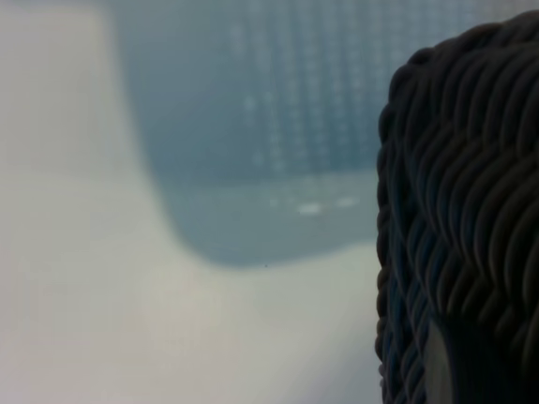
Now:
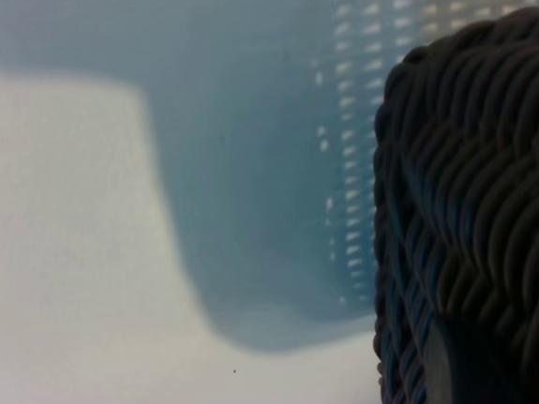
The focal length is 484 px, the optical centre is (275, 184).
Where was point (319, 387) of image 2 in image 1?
[320, 320]
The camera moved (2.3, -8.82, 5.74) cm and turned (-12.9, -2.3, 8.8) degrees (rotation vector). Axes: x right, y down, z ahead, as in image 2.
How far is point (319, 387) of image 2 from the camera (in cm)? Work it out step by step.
In image 1: (320, 320)
Lens distortion: small
Without the rotation = (320, 320) rotated by (12.9, 2.3, -8.8) degrees = (349, 199)
Shift in y = 199 - 387 = -188 px
Pixels from centre = 199 - 184 = 15 px
Depth = (focal length × move down - pixels from centre × move ahead) / shift = (484 × (-8.82) - 15 × 5.74) / (-188) = (-4268.88 - 86.1) / (-188) = -4354.98 / (-188) = 23.2 cm
